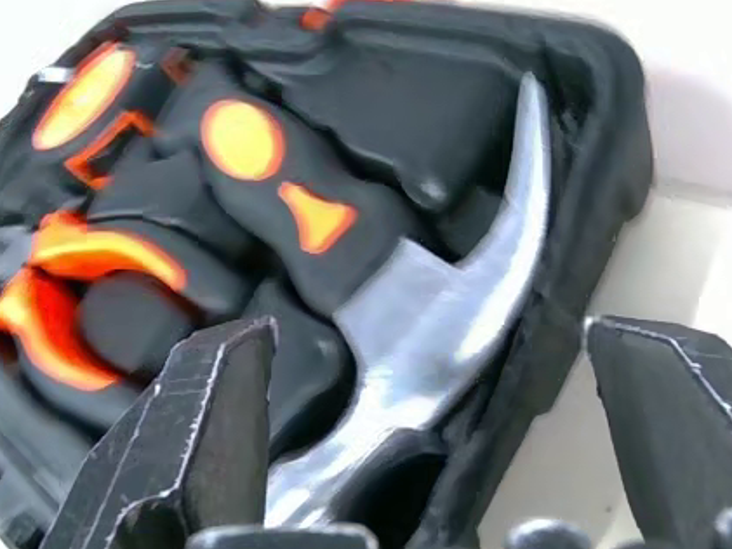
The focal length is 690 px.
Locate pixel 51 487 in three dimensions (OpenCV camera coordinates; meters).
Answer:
(-0.079, 0.054, 0.171)

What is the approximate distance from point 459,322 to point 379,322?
18mm

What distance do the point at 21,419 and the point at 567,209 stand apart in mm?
153

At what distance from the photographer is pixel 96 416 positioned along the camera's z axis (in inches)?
6.83

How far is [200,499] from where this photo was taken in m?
0.065

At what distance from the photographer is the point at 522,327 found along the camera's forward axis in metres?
0.130

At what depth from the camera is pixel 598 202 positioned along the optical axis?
0.137m

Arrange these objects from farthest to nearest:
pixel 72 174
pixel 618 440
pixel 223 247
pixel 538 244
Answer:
pixel 72 174 → pixel 223 247 → pixel 538 244 → pixel 618 440

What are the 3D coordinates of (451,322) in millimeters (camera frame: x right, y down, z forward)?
(17, 9, 134)

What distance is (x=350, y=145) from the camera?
169 mm

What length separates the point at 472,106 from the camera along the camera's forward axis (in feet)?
0.512

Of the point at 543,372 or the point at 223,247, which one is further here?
the point at 223,247

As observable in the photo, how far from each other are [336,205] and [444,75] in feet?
0.133

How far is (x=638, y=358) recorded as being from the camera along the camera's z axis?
0.285ft

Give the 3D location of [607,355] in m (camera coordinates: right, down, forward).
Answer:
(0.037, 0.012, 0.104)

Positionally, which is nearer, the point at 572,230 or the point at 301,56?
the point at 572,230

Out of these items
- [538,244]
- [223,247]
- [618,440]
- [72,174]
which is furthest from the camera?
[72,174]

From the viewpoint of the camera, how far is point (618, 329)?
97 millimetres

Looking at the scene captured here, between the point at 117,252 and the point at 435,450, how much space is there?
4.23 inches

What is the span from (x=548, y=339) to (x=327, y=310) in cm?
4.7

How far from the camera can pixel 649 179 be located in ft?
0.494

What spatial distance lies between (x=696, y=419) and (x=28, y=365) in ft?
0.581

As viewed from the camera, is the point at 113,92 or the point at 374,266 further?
the point at 113,92
